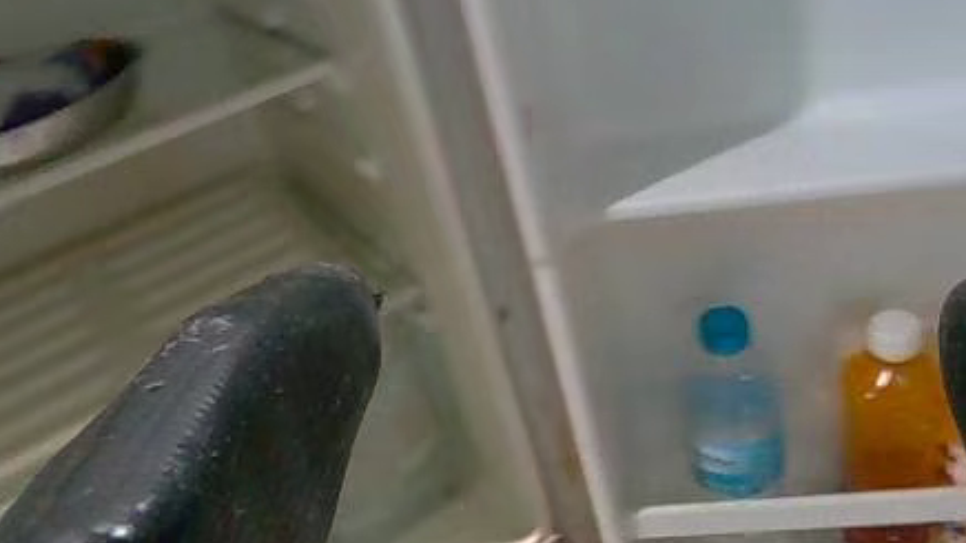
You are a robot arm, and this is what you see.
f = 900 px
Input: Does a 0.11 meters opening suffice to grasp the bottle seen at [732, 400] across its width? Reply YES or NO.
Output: YES
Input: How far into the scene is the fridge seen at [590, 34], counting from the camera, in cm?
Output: The camera is 42.8 centimeters from the fridge seen at [590, 34].
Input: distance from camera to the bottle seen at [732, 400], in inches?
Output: 20.9 inches or so.
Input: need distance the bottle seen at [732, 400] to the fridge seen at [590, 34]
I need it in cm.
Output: About 23.0 centimeters.
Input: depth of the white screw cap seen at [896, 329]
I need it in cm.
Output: It's about 50.8 centimeters away.
